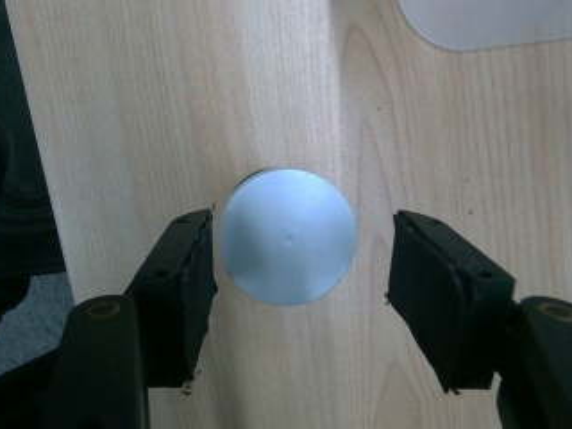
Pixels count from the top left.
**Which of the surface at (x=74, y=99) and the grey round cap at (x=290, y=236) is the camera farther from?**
The surface at (x=74, y=99) is the more distant one.

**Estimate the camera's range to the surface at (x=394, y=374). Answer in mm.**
The surface at (x=394, y=374) sits about 179 millimetres away.

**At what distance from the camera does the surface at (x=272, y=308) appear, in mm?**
About 169 millimetres from the camera.

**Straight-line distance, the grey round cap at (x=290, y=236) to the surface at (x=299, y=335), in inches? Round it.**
Around 3 inches.

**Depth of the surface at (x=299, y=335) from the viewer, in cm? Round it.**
That's 17 centimetres.

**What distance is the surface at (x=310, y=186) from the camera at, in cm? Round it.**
11 centimetres.

